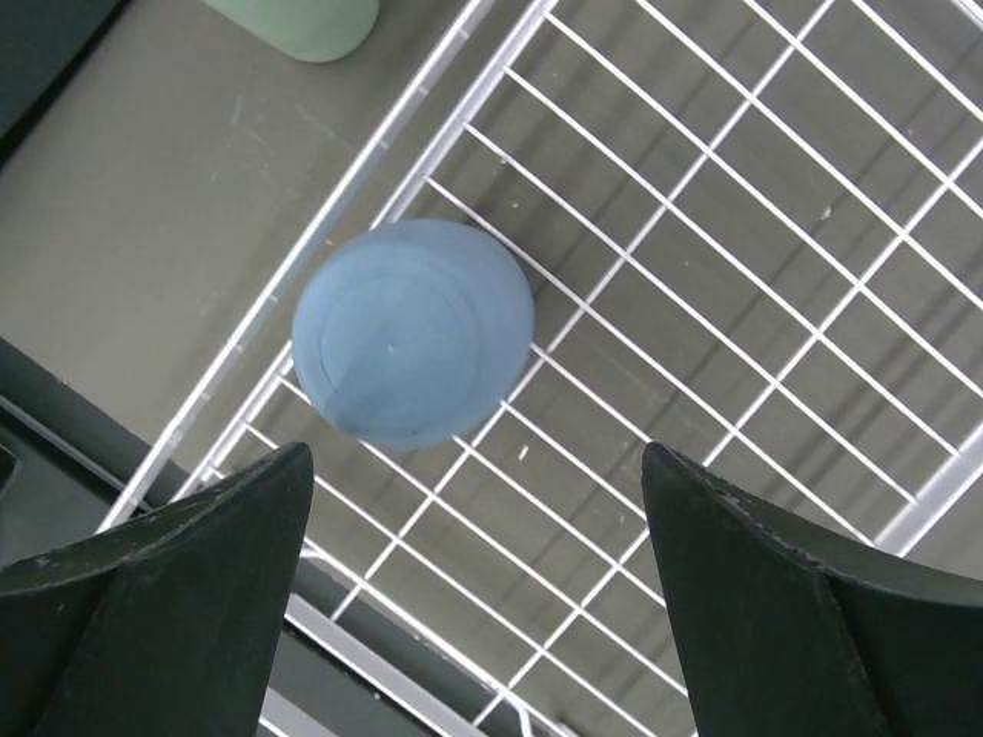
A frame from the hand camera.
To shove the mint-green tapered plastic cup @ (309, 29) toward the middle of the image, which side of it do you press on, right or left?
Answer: left
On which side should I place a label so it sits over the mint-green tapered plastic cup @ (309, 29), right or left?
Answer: left
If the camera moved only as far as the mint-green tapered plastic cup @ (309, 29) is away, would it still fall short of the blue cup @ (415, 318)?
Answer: no
